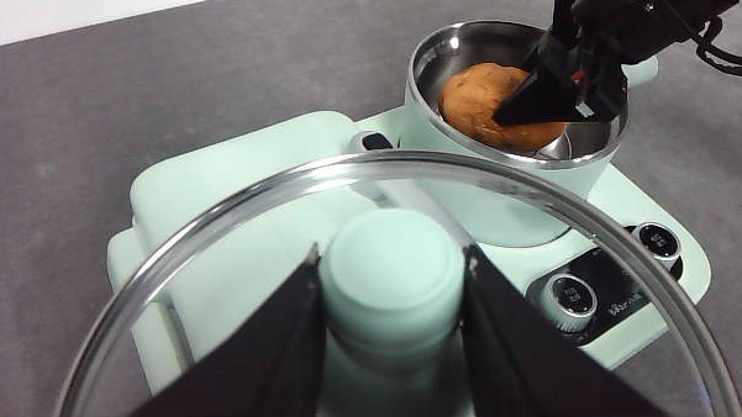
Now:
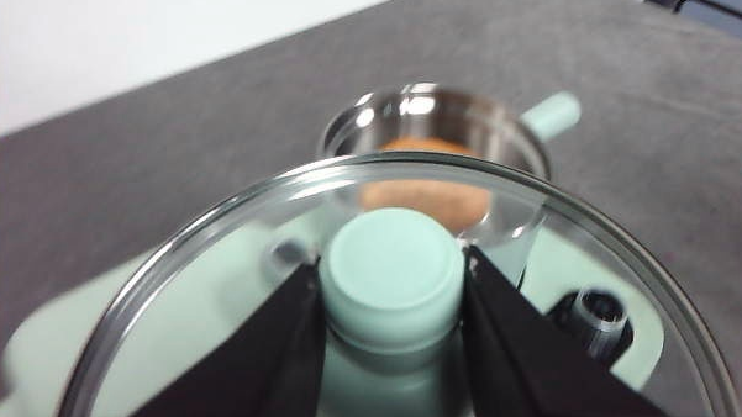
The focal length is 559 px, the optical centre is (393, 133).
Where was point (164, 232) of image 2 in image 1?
[253, 126]
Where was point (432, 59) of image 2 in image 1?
[510, 6]
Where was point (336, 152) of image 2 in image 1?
[424, 67]
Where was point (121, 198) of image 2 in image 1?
[214, 91]
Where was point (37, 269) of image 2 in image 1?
[140, 141]
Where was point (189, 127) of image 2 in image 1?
[276, 38]
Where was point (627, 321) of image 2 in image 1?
[677, 260]
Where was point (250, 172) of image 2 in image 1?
[329, 86]
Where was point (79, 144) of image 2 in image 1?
[177, 39]
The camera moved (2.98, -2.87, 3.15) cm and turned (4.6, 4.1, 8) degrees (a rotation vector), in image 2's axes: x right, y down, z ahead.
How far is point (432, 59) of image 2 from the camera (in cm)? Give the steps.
In image 1: (510, 6)
Lens distortion: small
Corrected for the turn = (510, 6) rotated by (-4.6, -4.1, -8) degrees = (452, 42)
Shift in x = 452 − 432 = 20 px
Pixels from centre = 452 − 393 = 59 px
Depth = (focal length × move right − pixels from centre × move ahead) ÷ shift = (559 × 2.98 − 59 × 3.15) ÷ 20 = (1665.82 − 185.85) ÷ 20 = 1479.97 ÷ 20 = 74.0 cm
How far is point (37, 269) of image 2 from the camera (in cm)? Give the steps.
In image 1: (140, 141)
Lens distortion: small
Corrected for the turn = (140, 141) rotated by (-4.6, -4.1, -8) degrees = (95, 227)
Shift in x = 95 − 37 = 58 px
Pixels from centre = 95 − 393 = -298 px
Depth = (focal length × move right − pixels from centre × move ahead) ÷ shift = (559 × 2.98 − (-298) × 3.15) ÷ 58 = (1665.82 − (-938.7)) ÷ 58 = 2604.52 ÷ 58 = 44.9 cm
